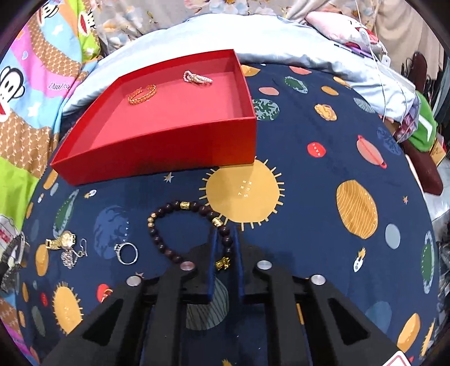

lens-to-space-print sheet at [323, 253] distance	11.0 centimeters
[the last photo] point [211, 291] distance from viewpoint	6.5 centimeters
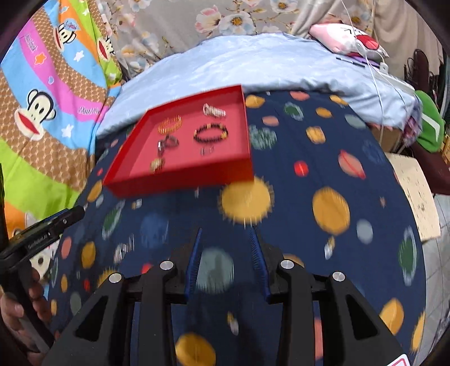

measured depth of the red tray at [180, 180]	22.7 centimeters
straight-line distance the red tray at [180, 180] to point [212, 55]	80.0 centimeters
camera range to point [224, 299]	15.4 centimeters
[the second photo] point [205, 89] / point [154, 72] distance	64.9 centimeters
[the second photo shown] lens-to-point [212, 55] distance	68.1 centimeters
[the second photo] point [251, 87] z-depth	36.8 centimeters
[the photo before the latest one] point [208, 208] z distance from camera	13.6 centimeters
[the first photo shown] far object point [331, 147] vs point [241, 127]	point [331, 147]
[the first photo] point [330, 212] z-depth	12.5 centimeters
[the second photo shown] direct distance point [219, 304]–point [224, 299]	0.8 centimeters
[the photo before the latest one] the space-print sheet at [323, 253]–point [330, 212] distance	3.5 centimeters
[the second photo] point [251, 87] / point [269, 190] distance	29.1 centimeters
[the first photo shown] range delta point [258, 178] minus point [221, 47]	-14.9 centimeters
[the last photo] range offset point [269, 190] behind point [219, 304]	6.5 centimeters
